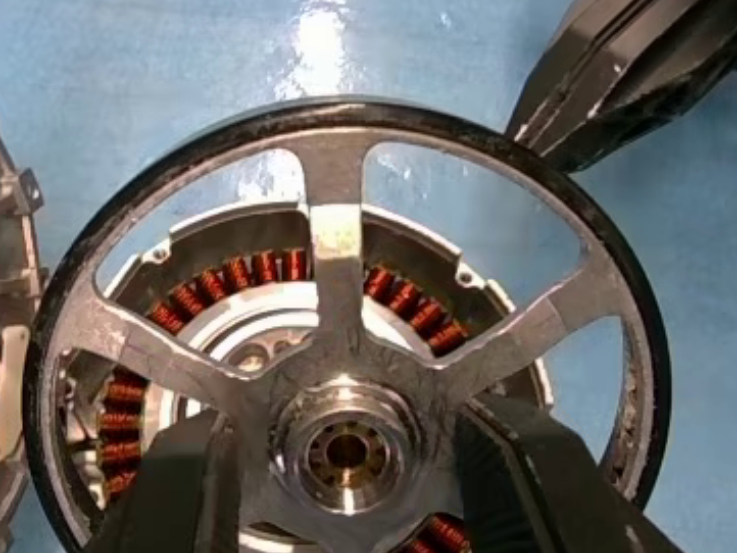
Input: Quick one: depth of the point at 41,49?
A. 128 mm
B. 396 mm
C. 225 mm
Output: C
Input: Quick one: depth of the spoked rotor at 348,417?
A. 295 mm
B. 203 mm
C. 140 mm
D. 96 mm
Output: D
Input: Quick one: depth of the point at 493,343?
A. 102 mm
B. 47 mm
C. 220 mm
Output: A
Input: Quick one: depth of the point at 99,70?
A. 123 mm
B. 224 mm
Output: B
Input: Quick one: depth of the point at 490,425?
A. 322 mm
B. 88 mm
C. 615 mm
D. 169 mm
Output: B
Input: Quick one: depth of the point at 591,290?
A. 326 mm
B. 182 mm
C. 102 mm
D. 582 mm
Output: C
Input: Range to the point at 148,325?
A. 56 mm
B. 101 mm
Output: B
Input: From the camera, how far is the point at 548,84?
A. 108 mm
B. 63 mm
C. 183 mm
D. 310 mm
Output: C
